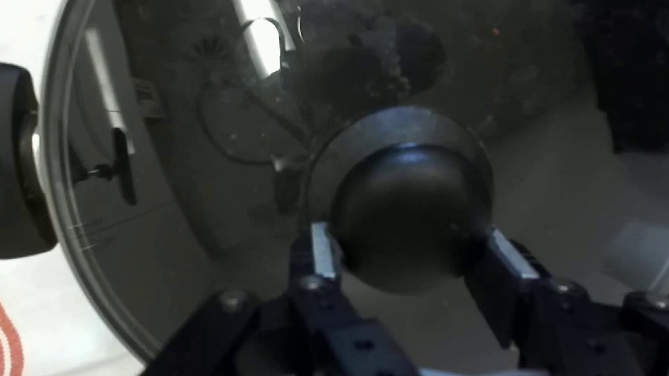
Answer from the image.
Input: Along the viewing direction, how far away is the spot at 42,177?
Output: 18.8 centimetres
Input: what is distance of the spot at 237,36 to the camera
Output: 18.1 centimetres
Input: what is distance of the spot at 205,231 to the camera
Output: 20.2 centimetres
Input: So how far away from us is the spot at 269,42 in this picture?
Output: 18.2 centimetres
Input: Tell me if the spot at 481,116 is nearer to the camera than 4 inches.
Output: no
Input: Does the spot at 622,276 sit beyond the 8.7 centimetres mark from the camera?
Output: yes
